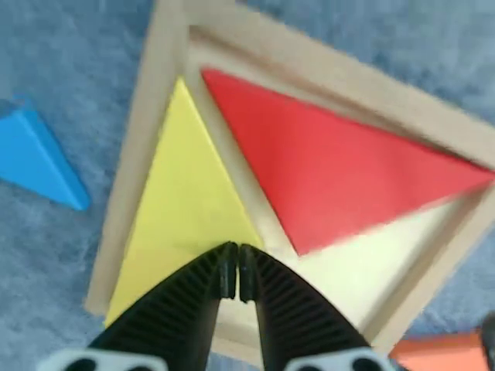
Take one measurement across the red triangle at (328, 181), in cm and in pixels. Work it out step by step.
Actual span ≈ 4.7 cm
Opposite edges: (302, 254), (350, 121)
Span in the image = sqrt((350 - 302)^2 + (254 - 121)^2) = 141 px
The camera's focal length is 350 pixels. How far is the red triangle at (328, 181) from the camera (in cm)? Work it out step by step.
Depth = focal length * actual span / span in the image = 350 * 4.7 / 141 = 11.7 cm
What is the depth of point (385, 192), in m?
0.109
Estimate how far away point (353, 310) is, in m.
0.141
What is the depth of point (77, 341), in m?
0.152
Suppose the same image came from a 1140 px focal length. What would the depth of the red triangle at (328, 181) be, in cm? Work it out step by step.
Depth = focal length * actual span / span in the image = 1140 * 4.7 / 141 = 38.0 cm
